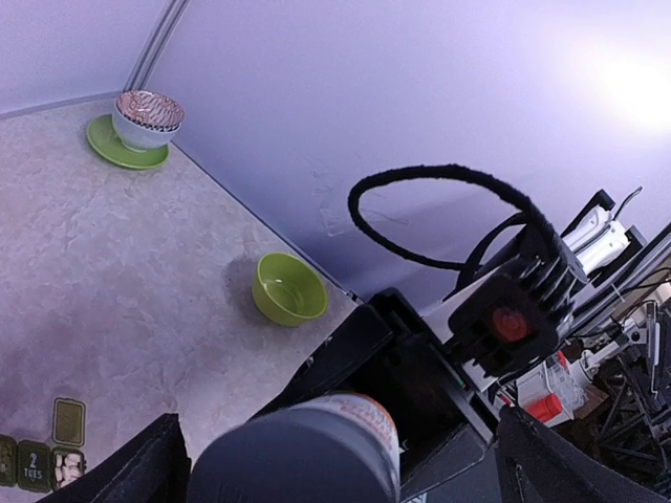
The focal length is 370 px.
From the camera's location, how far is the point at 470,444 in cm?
14.3

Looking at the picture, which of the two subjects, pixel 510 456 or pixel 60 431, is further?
pixel 60 431

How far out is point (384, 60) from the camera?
56.0cm

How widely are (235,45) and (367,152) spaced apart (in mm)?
328

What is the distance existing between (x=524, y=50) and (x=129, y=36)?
71.0cm

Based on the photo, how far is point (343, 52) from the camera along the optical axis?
1.875ft

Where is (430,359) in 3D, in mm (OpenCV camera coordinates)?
(45, 51, 169)

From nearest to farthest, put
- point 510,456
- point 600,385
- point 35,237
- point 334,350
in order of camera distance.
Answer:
point 510,456 → point 334,350 → point 35,237 → point 600,385

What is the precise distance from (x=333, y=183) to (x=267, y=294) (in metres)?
0.292

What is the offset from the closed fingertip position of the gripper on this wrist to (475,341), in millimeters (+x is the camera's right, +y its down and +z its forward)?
(54, -15, 43)

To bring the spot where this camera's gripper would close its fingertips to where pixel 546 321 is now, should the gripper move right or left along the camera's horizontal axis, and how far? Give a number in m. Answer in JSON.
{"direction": "right", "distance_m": 0.068}

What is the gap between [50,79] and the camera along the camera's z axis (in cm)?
45.0

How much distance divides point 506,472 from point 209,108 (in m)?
0.750

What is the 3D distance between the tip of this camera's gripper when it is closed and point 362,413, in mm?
16

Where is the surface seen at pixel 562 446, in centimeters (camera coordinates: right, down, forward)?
(5.1, 4.4, 6.5)

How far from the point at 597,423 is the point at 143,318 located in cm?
395.1

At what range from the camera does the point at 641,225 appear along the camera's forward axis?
537 mm

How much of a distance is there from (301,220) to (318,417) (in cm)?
65.3

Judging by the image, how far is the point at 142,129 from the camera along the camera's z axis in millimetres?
482

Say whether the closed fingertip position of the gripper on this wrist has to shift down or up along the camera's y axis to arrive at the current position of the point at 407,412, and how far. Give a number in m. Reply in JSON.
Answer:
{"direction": "down", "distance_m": 0.028}

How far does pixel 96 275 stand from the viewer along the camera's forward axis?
1.188 ft

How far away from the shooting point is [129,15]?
19.89 inches

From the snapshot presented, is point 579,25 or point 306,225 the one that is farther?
point 306,225

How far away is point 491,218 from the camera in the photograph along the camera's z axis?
62.2 cm

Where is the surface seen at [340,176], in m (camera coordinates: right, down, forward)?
(0.006, -0.138, 0.666)

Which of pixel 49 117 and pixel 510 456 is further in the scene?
pixel 49 117

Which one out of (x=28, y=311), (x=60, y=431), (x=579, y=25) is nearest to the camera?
(x=60, y=431)
